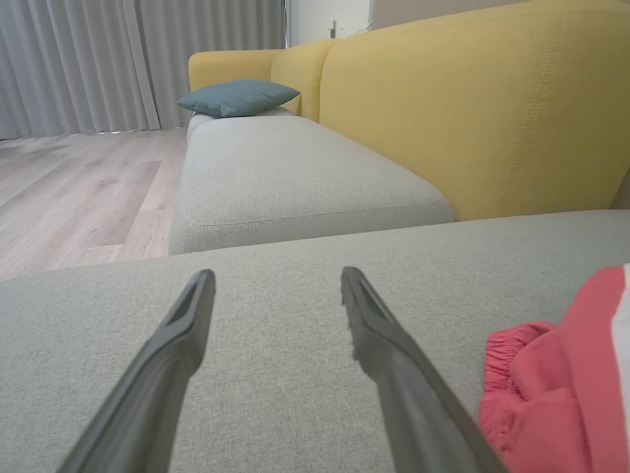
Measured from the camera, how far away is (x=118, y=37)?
2.84 meters

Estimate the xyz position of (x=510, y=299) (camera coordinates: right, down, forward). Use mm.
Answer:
(172, 57, 300)

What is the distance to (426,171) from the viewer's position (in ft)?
2.64

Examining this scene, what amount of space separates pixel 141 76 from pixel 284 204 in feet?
10.92

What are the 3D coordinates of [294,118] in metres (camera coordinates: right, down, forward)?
(-0.092, -0.513, 1.415)

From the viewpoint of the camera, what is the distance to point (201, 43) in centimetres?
310.5

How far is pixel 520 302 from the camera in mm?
295

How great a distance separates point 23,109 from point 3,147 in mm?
503

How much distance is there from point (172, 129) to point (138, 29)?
0.93m

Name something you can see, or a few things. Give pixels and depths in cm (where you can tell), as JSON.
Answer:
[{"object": "yellow backrest", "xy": [487, 99], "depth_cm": 62.9}, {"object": "garment", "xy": [565, 368]}]

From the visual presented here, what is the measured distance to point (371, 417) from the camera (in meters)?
0.20

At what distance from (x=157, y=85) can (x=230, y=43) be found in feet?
2.81

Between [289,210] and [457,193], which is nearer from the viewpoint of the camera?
[289,210]

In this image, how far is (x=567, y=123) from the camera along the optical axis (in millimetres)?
575

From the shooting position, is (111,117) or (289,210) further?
(111,117)

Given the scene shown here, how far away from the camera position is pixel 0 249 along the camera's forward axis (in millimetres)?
1045

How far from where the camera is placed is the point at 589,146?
607mm

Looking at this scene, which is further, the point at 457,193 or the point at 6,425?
the point at 457,193
